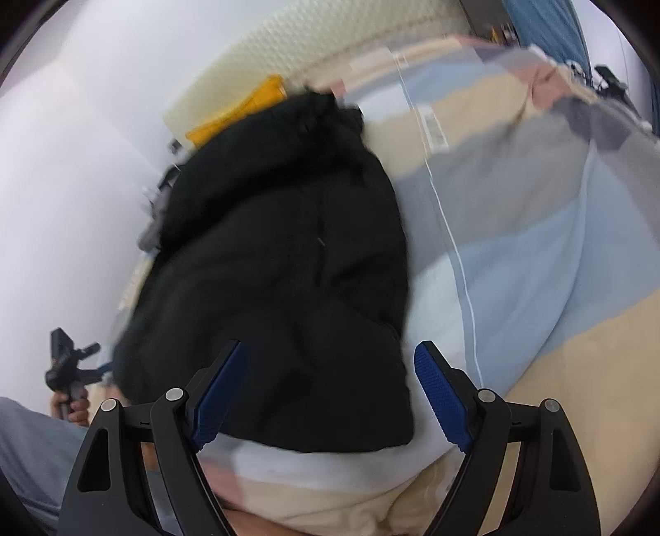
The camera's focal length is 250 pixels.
Give me the depth of the spot at x=154, y=210. Measure in millimeters. Roughly is fine. -> 956 mm.
Taking depth into account, what's the distance between the spot at x=282, y=463 and the spot at x=132, y=179 in millimeters? Roughly is fine. -> 1985 mm.
Would the spot at x=368, y=291 be more than 400 mm from the camera in this shot? Yes or no? -> No.
Which is farther from the spot the photo was taken from, the spot at x=253, y=173 or the spot at x=496, y=234? -> The spot at x=253, y=173.
Checking: how far is the spot at x=205, y=128 from my camera right now in millimeters? Roughly is fine. -> 1071 mm.
Roughly how far is the spot at x=205, y=128 from the spot at x=496, y=234 in the actual scene in millimeters? Roughly is fine. -> 1411 mm.
Distance of the spot at x=282, y=463 from the lens in millimeters? Roughly is fine. -> 153 mm.
depth of the spot at x=132, y=179
Measure in millimeters. Roughly is fine. -> 1324 mm.
